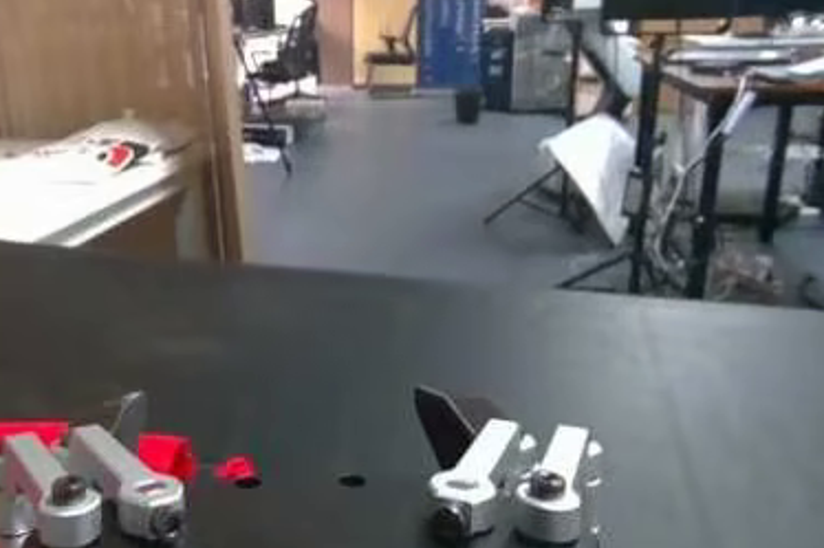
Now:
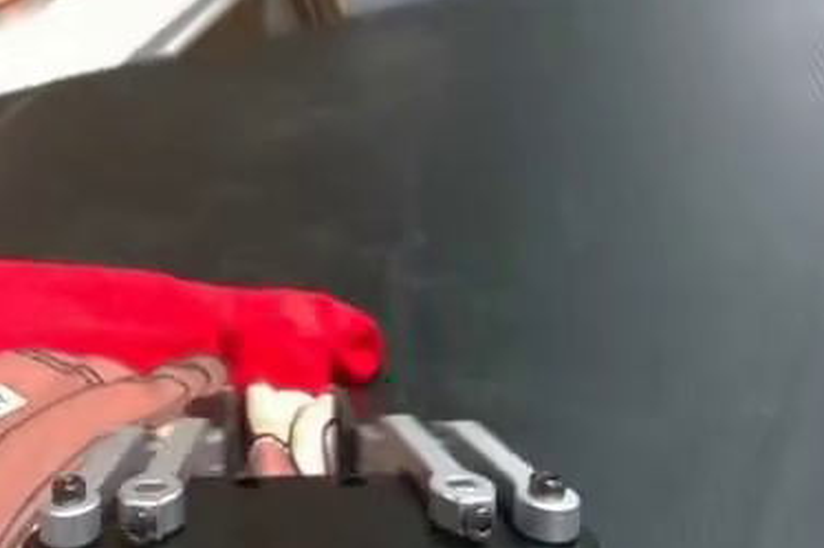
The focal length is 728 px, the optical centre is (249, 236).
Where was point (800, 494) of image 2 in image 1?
out of view
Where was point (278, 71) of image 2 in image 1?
[178, 295]
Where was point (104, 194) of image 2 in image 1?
[7, 361]
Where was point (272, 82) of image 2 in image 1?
[170, 303]
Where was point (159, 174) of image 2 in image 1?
[59, 357]
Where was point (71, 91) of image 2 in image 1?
out of view
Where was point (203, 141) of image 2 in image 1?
[103, 338]
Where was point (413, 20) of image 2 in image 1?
[290, 285]
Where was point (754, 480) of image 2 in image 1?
out of view
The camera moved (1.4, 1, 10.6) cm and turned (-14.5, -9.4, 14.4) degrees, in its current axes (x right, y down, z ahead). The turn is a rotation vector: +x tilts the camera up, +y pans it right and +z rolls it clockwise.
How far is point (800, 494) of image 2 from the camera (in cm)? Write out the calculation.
Match in image 1: out of view, so can't triangulate
Estimated depth ≈ 16.5 cm
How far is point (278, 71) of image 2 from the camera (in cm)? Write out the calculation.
Match in image 1: (178, 295)
Lens distortion: small
Without the rotation = (178, 295) rotated by (14.5, 9.4, -14.4) degrees = (291, 112)
Shift in y = 112 - 71 = 41 px
Pixels from centre = 112 - 236 = -124 px
Depth = (focal length · move down - pixels from centre · move ahead) / shift = (728 · 1 - (-124) · 10.6) / 41 = (728 - (-1314.4)) / 41 = 2042.4 / 41 = 49.8 cm
